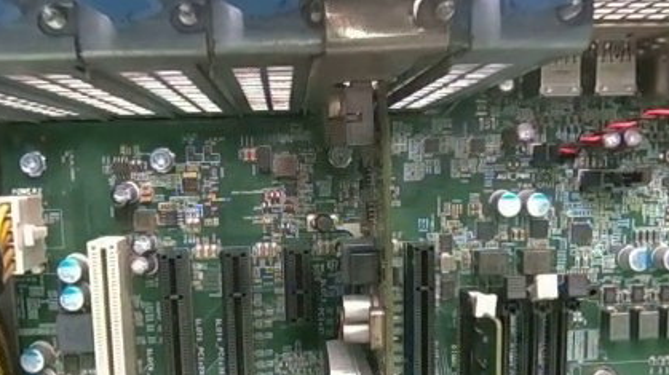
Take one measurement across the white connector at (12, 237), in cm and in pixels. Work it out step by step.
True size ≈ 2.4 cm
Endpoints: (9, 195), (16, 275)
Size in pixels = sqrt((16 - 9)^2 + (275 - 195)^2) = 80 px
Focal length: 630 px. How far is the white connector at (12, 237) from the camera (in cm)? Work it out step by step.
Depth = focal length * true size / size in pixels = 630 * 2.4 / 80 = 18.9 cm
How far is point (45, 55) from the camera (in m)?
0.10
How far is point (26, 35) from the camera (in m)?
0.10
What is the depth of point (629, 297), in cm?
22.1
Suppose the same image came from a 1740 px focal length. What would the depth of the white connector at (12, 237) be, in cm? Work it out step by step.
Depth = focal length * true size / size in pixels = 1740 * 2.4 / 80 = 52.2 cm
